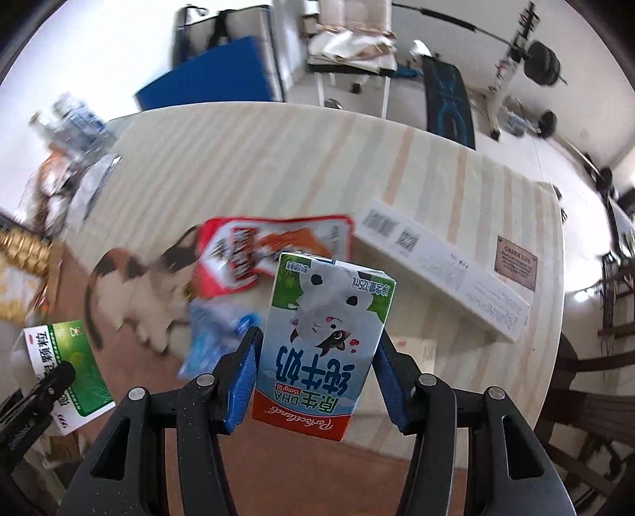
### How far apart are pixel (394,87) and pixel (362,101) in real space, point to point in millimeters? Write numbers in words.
Three hundred thirty millimetres

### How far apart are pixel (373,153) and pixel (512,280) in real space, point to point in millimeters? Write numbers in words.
Two hundred thirty-four millimetres

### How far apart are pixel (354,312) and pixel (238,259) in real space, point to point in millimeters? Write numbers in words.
One hundred eighty millimetres

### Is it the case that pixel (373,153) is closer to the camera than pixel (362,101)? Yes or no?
Yes

